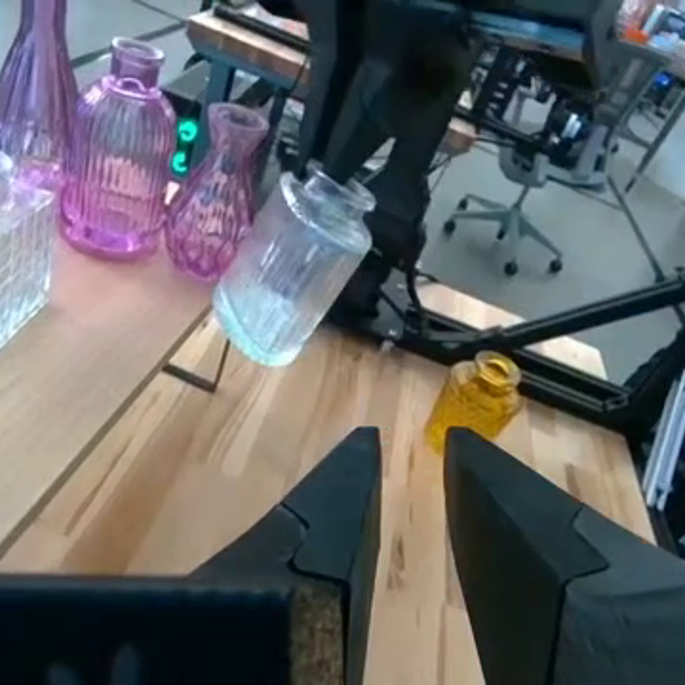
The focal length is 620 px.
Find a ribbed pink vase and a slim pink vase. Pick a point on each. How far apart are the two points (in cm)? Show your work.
Ribbed pink vase: pixel (210, 225), depth ≈ 39.4 cm
Slim pink vase: pixel (27, 117), depth ≈ 37.5 cm
Offset in the image plane ≈ 12.5 cm
Depth offset = 39.4 - 37.5 = 1.9 cm
Total distance = √(offset in the image plane² + depth offset²) = √(12.5² + 1.9²) = 12.6 cm
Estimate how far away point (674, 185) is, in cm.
508.2
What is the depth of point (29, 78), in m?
0.368
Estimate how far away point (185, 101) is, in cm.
200.1
